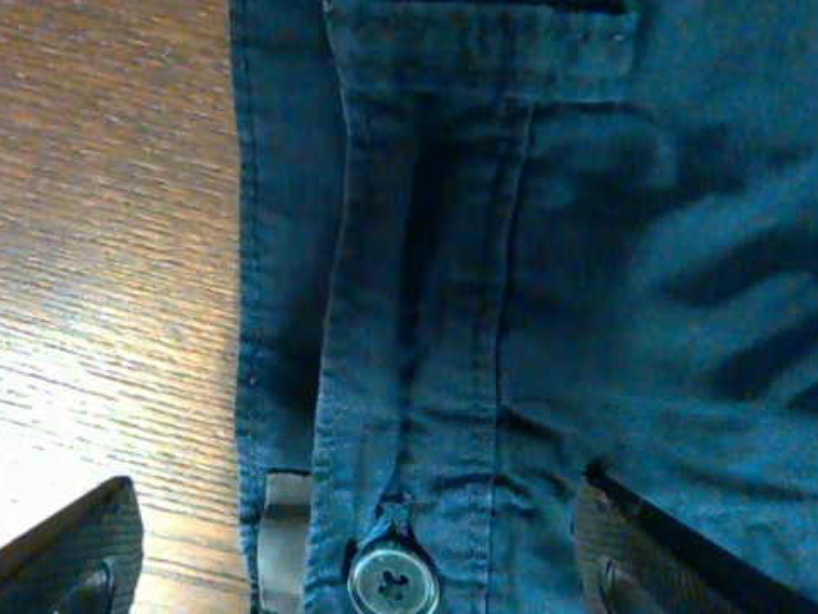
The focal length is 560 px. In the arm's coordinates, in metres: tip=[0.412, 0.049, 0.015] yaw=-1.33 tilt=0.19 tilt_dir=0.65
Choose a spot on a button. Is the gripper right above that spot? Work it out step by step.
Button: at (391, 579)
Where the gripper would land: (362, 462)
Offset right in the picture ≈ 0.006 m
Offset up in the picture ≈ -0.025 m
Picture right, in the arm's axes = (cos(yaw), sin(yaw)) = (cos(-1.33), sin(-1.33)) = (0.238, -0.971)
Picture up, in the arm's axes = (-sin(yaw), cos(yaw)) = (0.971, 0.238)
Move = offset right * picture right + offset up * picture up = 0.006 * (0.238, -0.971) + (-0.025) * (0.971, 0.238) = (-0.023, -0.012) m
Goal = tip + move = (0.412, 0.049) + (-0.023, -0.012) = (0.389, 0.037) m
Length of the move = sqrt((-0.023)^2 + (-0.012)^2) = 0.026 m
Lined up (within 0.02 m)? 0.026 >= 0.02, so no
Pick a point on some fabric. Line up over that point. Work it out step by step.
Fabric: at (573, 188)
Where the gripper would land: (362, 462)
Offset right in the picture ≈ 0.037 m
Offset up in the picture ≈ 0.053 m
Picture right, in the arm's axes = (cos(yaw), sin(yaw)) = (cos(-1.33), sin(-1.33)) = (0.238, -0.971)
Picture up, in the arm's axes = (-sin(yaw), cos(yaw)) = (0.971, 0.238)
Move = offset right * picture right + offset up * picture up = 0.037 * (0.238, -0.971) + 0.053 * (0.971, 0.238) = (0.060, -0.023) m
Goal = tip + move = (0.412, 0.049) + (0.060, -0.023) = (0.472, 0.026) m
Length of the move = sqrt(0.060^2 + (-0.023)^2) = 0.064 m
Already lined up (within 0.02 m)? 0.064 >= 0.02, so no
